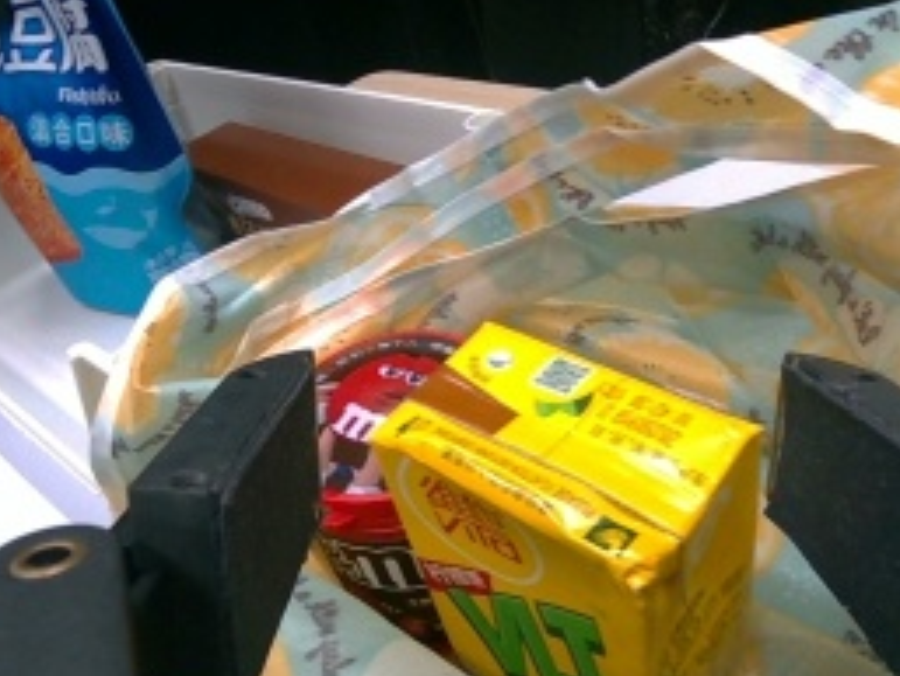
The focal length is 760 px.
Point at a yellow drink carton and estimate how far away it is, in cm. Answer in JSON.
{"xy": [579, 548], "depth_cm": 12.0}
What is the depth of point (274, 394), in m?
0.089
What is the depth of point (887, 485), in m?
0.080
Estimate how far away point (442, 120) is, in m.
0.344
